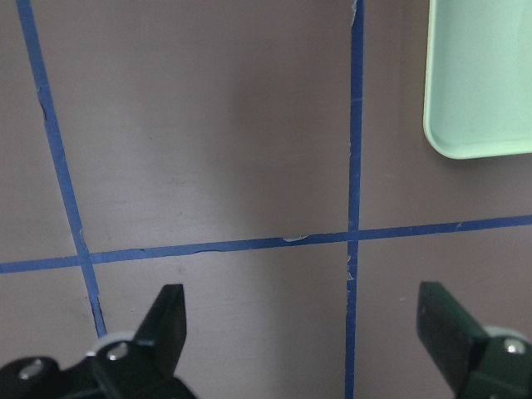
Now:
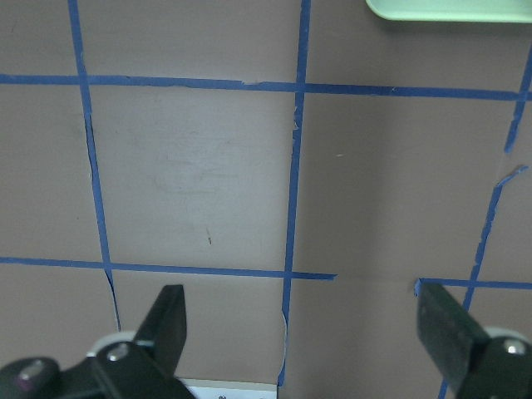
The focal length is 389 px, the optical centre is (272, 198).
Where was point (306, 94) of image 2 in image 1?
[360, 242]
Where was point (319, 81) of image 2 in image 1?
[375, 226]
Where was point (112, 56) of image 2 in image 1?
[120, 229]
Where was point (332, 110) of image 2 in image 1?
[391, 255]
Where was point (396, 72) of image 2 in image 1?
[463, 207]
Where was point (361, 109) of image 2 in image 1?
[424, 249]
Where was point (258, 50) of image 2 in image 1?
[301, 202]
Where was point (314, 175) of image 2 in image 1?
[373, 324]
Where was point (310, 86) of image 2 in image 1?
[365, 232]
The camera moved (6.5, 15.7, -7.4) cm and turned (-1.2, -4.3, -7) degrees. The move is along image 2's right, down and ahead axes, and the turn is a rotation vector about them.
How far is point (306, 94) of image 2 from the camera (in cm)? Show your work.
Same point in image 1: (360, 242)
Lens distortion: small
Without the rotation = (360, 242) rotated by (1.2, 4.3, 7) degrees = (385, 247)
Disparity in y = 247 - 94 = 153 px
Pixels from centre = 247 - 198 = 49 px
Depth = (focal length · move down - pixels from centre · move ahead) / disparity = (389 · 15.7 - 49 · (-7.4)) / 153 = (6107.3 - (-362.6)) / 153 = 6469.9 / 153 = 42.3 cm
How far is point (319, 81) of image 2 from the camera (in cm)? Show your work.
Same point in image 1: (375, 226)
Lens distortion: small
Without the rotation = (375, 226) rotated by (1.2, 4.3, 7) degrees = (403, 233)
Disparity in y = 233 - 81 = 152 px
Pixels from centre = 233 - 198 = 35 px
Depth = (focal length · move down - pixels from centre · move ahead) / disparity = (389 · 15.7 - 35 · (-7.4)) / 152 = (6107.3 - (-259)) / 152 = 6366.3 / 152 = 41.9 cm
